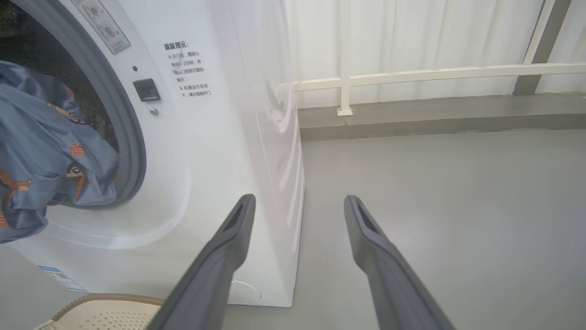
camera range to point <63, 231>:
36.2 cm.
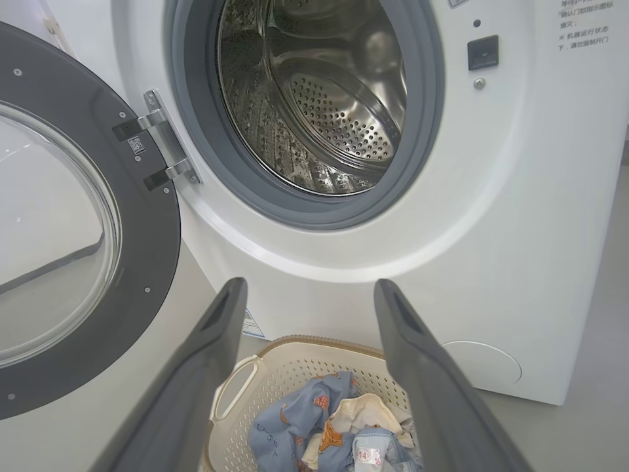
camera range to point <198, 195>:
48.2 cm.
